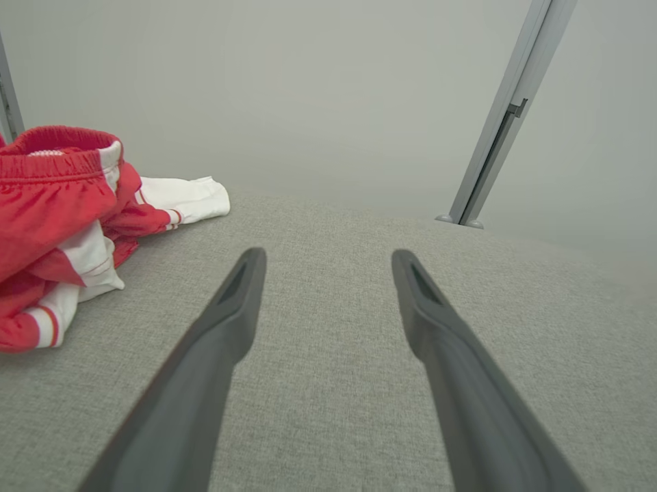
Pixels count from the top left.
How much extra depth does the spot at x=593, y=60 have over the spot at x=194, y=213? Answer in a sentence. Along the optical axis, the spot at x=593, y=60 is offset behind the spot at x=194, y=213 by 8.2 inches.
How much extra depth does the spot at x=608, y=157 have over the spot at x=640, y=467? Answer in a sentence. Along the optical axis, the spot at x=608, y=157 is offset behind the spot at x=640, y=467 by 17.0 inches.
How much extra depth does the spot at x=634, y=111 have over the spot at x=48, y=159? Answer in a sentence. Along the optical axis, the spot at x=634, y=111 is offset behind the spot at x=48, y=159 by 14.4 inches.
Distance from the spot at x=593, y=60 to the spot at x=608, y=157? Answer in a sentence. The Euclidean distance from the spot at x=608, y=157 to the spot at x=593, y=60 measures 7.5 inches.
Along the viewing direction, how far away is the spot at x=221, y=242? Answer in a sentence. The spot at x=221, y=242 has a depth from the camera of 12.4 inches.
